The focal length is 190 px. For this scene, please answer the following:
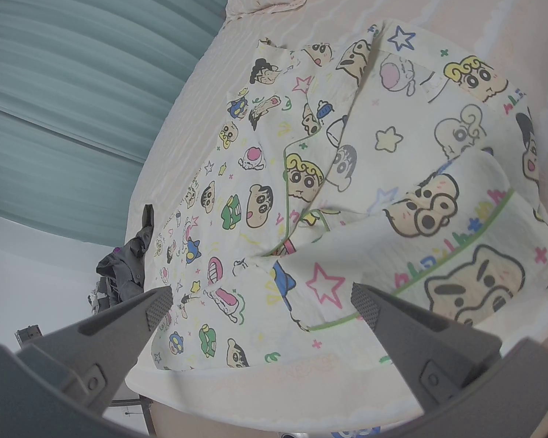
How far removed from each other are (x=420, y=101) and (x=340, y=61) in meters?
0.087

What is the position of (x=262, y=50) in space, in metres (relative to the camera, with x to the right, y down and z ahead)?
(-0.013, -0.253, 0.221)

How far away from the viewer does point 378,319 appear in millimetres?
74

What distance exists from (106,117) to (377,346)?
188.9cm

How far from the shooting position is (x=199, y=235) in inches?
12.01

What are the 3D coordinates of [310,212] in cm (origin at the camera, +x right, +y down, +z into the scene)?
(3.2, -0.5, 16.7)

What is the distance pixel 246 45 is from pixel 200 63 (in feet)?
2.253

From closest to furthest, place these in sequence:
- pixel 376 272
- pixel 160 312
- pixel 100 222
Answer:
pixel 160 312, pixel 376 272, pixel 100 222

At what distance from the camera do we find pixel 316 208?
0.171m

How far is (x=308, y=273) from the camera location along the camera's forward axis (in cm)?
12.4

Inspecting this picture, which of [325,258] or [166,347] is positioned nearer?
[325,258]

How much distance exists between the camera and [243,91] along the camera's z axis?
0.310 m

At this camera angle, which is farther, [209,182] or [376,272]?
[209,182]

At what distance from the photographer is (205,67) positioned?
64.6 cm

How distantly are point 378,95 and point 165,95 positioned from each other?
63.10 inches

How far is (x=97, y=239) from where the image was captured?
1.874 m

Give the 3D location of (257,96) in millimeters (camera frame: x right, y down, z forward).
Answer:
(-22, -183, 250)

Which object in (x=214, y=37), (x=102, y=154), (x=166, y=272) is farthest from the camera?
(x=102, y=154)

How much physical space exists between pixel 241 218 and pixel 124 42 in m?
1.601

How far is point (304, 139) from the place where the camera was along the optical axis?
0.182 metres

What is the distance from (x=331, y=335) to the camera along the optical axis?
0.125 m

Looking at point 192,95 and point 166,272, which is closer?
point 166,272

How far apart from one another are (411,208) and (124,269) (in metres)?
0.784
